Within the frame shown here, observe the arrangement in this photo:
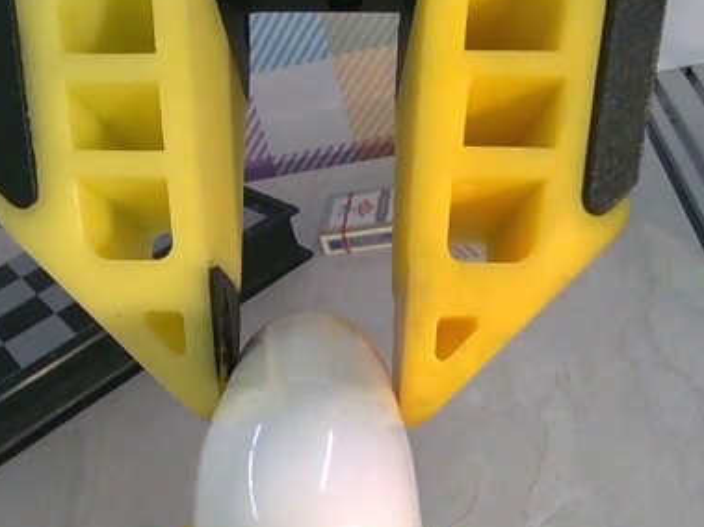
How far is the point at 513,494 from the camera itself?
1.118 ft

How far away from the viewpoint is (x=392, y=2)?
13.7cm

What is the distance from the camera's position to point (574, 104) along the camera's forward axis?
8.4 centimetres

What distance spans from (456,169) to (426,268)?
0.012 metres

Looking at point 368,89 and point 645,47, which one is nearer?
point 645,47

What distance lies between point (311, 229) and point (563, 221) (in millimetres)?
511

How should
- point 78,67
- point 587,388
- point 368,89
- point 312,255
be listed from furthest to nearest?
point 368,89, point 312,255, point 587,388, point 78,67

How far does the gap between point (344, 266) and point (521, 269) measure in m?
0.450

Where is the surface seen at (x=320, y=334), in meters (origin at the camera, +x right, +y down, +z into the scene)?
(-0.004, 0.008, 0.081)

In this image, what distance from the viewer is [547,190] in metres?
0.086

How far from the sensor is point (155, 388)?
1.542ft

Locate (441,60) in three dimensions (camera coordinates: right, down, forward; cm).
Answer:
(1.0, -2.2, 8.2)

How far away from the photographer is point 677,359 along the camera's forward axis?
389 millimetres

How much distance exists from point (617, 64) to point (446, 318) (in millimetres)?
35

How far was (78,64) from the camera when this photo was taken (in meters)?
0.082

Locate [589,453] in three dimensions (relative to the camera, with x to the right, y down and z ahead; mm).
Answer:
(114, 92, 350)

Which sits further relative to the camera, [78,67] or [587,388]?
[587,388]

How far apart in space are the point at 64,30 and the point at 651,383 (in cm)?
36.0

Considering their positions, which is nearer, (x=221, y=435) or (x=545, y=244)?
(x=221, y=435)

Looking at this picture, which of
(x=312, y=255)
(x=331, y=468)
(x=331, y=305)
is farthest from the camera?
(x=312, y=255)

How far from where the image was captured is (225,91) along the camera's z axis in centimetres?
10.6

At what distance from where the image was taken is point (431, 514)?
0.342 metres
